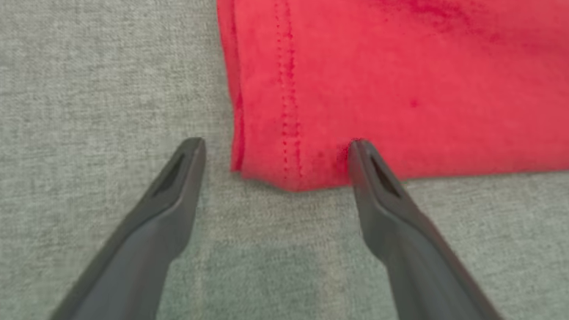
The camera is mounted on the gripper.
<question>What's the range from the camera to pixel 537,68, in cm?</question>
<answer>13.4</answer>
<question>Estimate the distance from the camera to pixel 28,88. In cm, please.</question>
<answer>10.6</answer>
<question>farther from camera: pixel 43,177 than pixel 107,300? True or false?</question>
<answer>true</answer>
<question>From where this photo was taken, how far away is pixel 105,152, in cm?</question>
<answer>10.7</answer>
